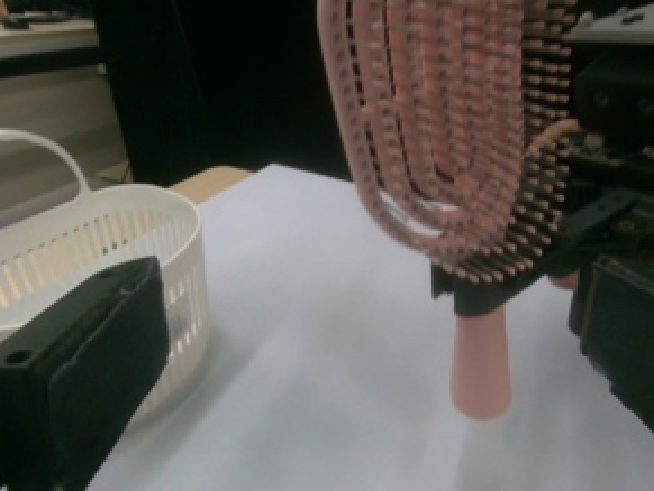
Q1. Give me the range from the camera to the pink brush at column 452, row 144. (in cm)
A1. 13.6 cm

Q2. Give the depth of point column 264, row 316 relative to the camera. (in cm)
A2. 35.9 cm

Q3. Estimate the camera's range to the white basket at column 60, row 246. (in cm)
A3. 29.8 cm

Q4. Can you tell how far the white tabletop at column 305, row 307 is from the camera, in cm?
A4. 37.0 cm

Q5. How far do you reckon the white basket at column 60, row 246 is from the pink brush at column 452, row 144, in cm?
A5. 27.3 cm

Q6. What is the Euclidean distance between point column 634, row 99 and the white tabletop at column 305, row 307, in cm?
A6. 26.4 cm

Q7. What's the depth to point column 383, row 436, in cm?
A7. 26.8 cm

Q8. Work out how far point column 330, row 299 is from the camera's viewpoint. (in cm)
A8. 38.0 cm

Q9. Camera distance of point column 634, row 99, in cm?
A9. 17.8 cm

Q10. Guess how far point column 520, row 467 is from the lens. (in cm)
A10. 25.5 cm

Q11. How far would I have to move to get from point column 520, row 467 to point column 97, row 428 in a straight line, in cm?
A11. 25.9 cm

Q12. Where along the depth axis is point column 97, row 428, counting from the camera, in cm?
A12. 6.7 cm

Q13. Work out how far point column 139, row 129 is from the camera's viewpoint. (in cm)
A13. 134.2 cm

